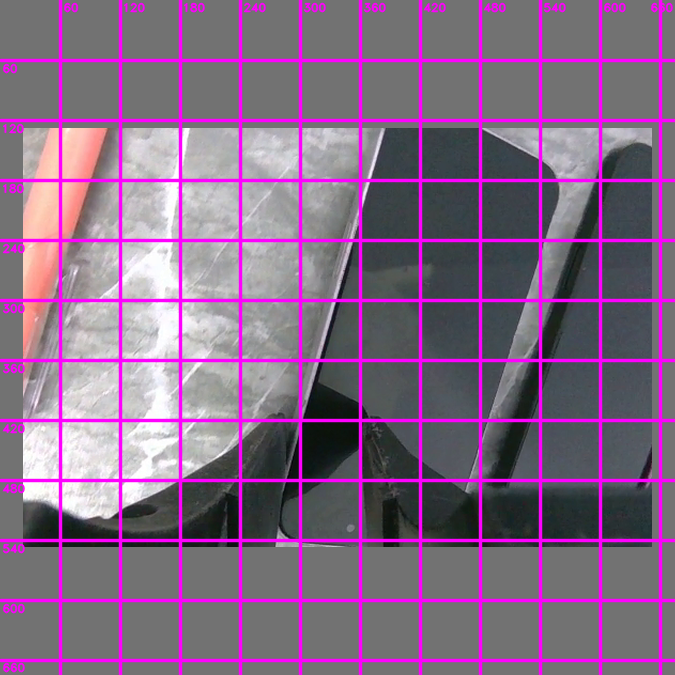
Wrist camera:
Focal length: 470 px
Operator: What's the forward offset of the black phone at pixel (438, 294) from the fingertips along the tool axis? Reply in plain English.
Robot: I'd say 1.5 inches.
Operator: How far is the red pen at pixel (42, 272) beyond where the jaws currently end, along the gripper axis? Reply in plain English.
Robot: Something like 0.5 inches.
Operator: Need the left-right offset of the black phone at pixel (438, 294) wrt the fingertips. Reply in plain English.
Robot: Roughly 1.5 inches to the right for the black phone at pixel (438, 294).
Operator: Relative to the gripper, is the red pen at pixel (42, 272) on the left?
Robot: yes
